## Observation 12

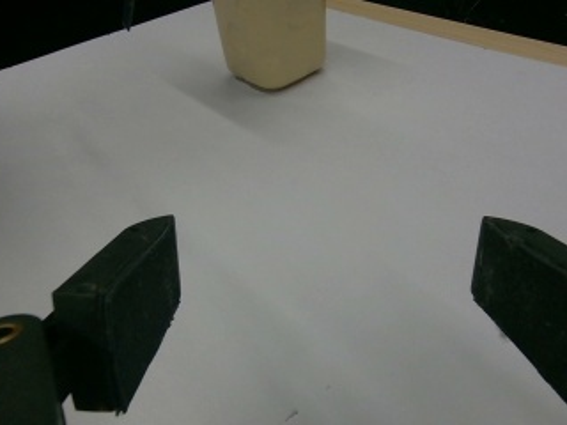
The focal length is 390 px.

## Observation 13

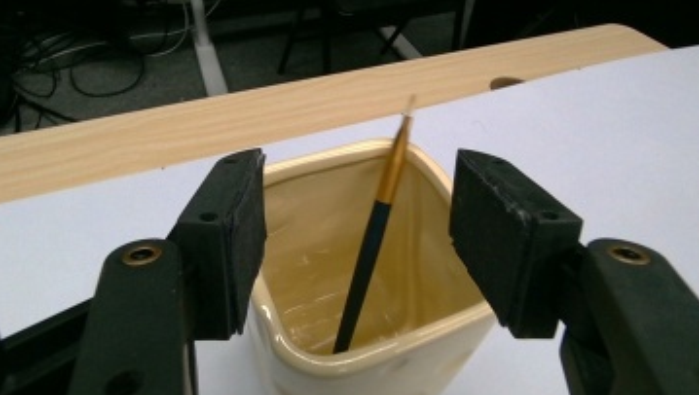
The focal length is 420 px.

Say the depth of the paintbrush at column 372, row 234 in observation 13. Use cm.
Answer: 17.0 cm
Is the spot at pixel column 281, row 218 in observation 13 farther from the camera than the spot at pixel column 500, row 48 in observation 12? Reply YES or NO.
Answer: NO
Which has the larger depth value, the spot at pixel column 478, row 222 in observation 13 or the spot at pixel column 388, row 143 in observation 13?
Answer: The spot at pixel column 388, row 143 in observation 13
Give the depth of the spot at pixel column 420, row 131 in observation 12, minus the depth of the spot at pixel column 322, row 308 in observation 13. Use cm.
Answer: 6.2 cm
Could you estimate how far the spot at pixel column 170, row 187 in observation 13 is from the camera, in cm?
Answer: 28.8 cm
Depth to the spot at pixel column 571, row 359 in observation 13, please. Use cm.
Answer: 7.6 cm
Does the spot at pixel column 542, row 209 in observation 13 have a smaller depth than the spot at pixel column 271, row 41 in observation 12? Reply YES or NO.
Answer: YES
